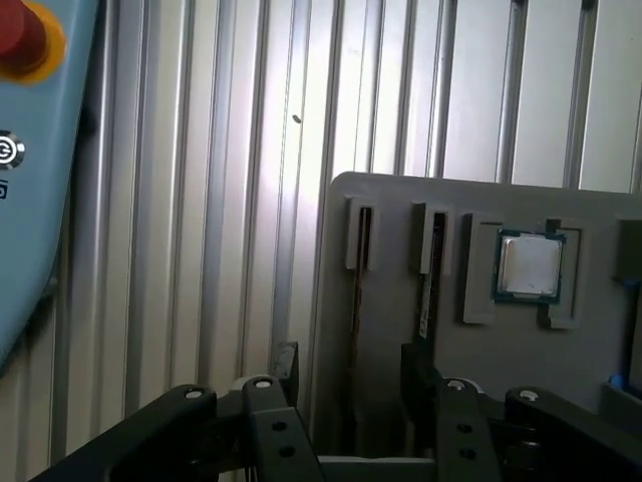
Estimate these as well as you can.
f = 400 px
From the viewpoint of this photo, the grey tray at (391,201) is 21 centimeters away.
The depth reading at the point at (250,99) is 21 centimeters.
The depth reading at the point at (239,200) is 22 centimeters.
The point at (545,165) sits 22 centimeters from the camera.
